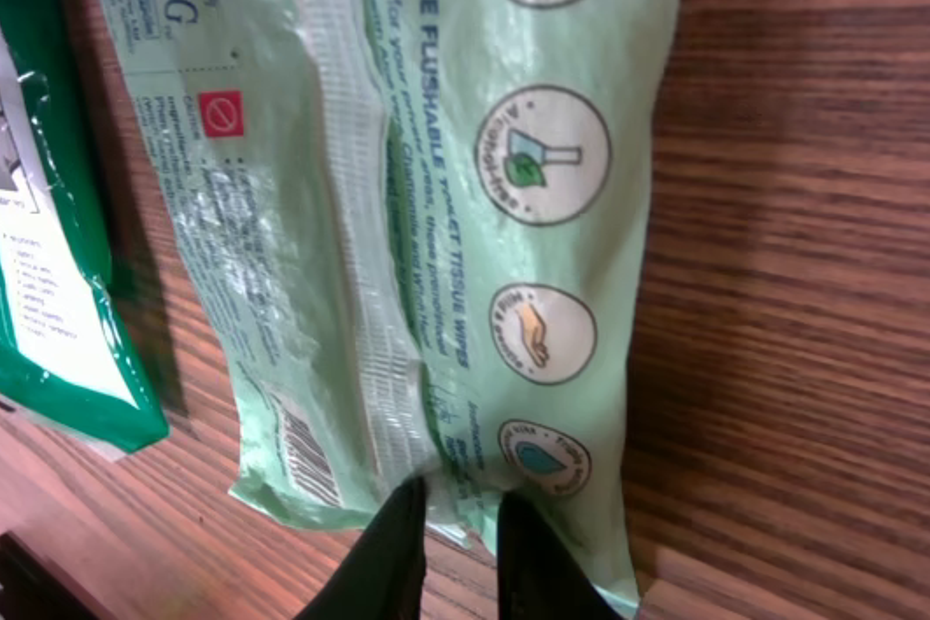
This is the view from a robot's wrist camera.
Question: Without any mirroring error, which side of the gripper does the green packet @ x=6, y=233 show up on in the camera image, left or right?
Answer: Left.

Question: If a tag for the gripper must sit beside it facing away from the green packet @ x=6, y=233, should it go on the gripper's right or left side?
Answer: Right.

